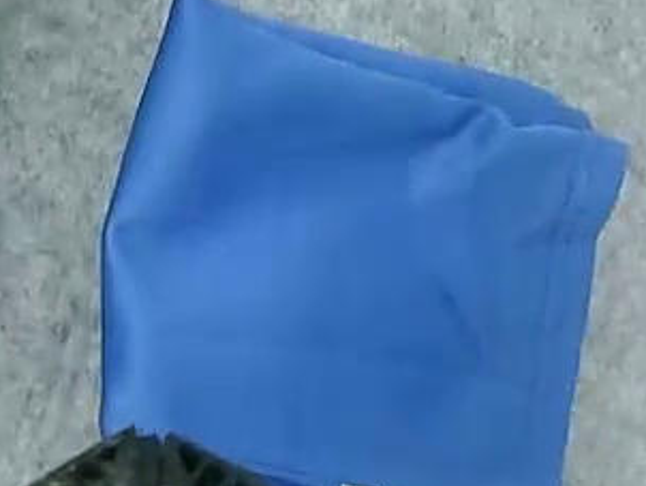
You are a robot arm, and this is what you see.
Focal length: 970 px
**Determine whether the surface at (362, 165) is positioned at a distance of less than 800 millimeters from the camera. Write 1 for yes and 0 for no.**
1

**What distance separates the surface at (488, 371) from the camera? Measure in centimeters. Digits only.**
35.1

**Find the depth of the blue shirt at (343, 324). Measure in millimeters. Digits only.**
328

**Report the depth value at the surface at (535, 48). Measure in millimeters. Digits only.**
393

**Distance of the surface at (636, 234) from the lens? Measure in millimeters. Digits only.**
408

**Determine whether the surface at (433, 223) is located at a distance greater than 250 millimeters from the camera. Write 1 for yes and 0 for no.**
1

